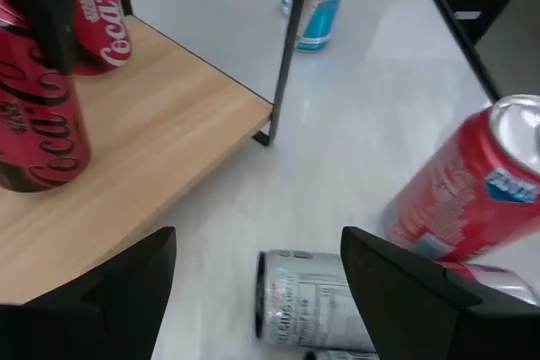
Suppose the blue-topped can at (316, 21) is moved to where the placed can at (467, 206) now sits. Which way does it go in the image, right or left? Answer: Right.
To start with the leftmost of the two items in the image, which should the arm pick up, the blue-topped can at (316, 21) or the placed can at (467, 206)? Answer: The blue-topped can.
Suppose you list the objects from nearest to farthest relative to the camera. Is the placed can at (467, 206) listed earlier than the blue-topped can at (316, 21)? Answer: Yes.
